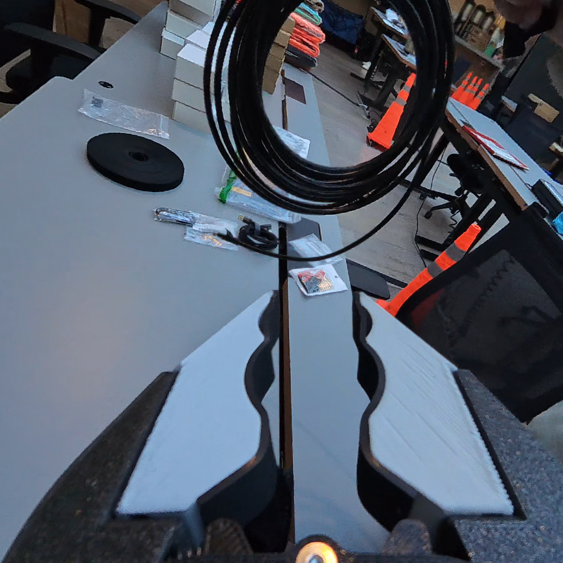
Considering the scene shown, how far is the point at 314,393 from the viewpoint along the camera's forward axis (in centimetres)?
59.5

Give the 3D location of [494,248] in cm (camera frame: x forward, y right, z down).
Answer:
(86.7, 53.8, -7.7)

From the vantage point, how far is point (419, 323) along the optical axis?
0.968 metres

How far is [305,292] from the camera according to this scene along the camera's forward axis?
77.1cm

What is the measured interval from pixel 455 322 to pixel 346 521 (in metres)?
0.590

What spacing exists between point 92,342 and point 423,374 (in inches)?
21.53

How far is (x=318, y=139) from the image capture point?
1509 millimetres

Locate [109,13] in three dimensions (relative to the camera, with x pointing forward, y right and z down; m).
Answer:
(1.694, -0.654, -1.033)

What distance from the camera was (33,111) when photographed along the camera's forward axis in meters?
0.907

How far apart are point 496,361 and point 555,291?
184mm

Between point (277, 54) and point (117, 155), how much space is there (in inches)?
39.31

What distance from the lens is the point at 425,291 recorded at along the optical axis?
1000mm

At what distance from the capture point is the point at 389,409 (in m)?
0.077

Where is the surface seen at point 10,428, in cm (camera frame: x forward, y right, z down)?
(42.9, -30.2, 17.1)

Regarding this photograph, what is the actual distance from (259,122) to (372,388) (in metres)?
0.241

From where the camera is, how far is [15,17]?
139.5 centimetres

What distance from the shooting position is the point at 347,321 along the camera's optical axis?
2.493 ft
